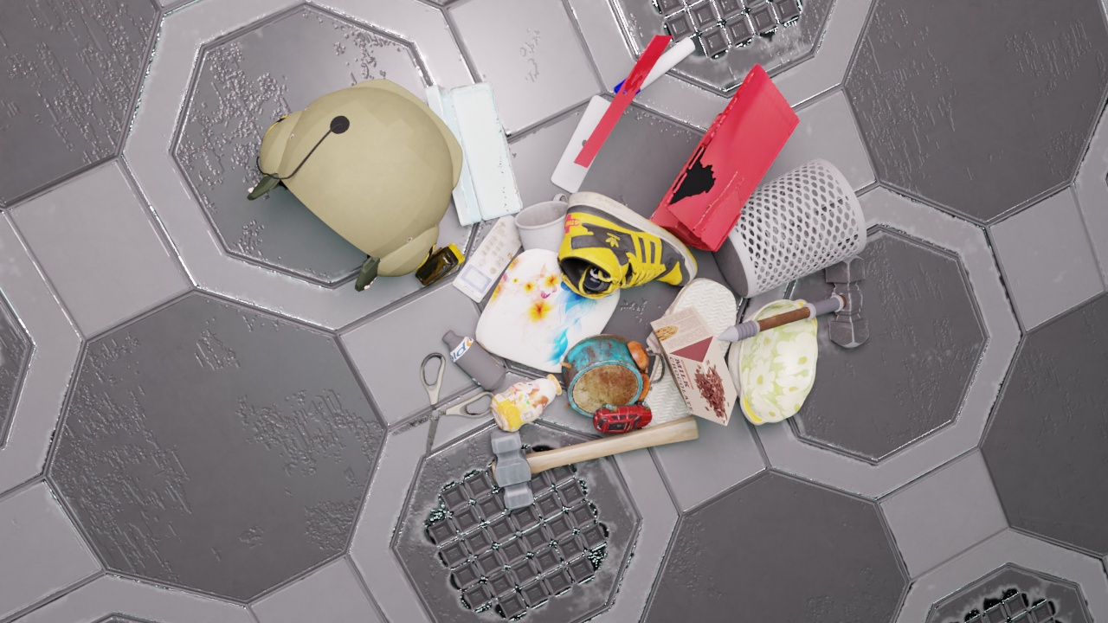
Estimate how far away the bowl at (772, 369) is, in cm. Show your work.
Edges: (774, 300), (774, 423)
Physical size across the view ~ 19.1 cm
Size in the image = 423 - 300 = 123 px
Focal length ~ 790 px
Distance = focal length * physical size / size in the image = 790 * 19.1 / 123 = 122.7 cm
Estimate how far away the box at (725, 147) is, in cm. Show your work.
Edges: (775, 84), (678, 238)
Physical size across the view ~ 24.0 cm
Size in the image = sqrt((775 - 678)**2 + (238 - 84)**2) = 182 px
Distance = focal length * physical size / size in the image = 790 * 24.0 / 182 = 104.2 cm
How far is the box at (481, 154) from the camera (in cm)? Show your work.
Edges: (456, 87), (490, 220)
Physical size across the view ~ 19.6 cm
Size in the image = sqrt((490 - 456)**2 + (220 - 87)**2) = 137 px
Distance = focal length * physical size / size in the image = 790 * 19.6 / 137 = 113.0 cm
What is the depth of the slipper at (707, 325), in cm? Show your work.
Edges: (701, 278), (700, 417)
Physical size across the view ~ 21.8 cm
Size in the image = sqrt((701 - 700)**2 + (417 - 278)**2) = 139 px
Distance = focal length * physical size / size in the image = 790 * 21.8 / 139 = 123.9 cm
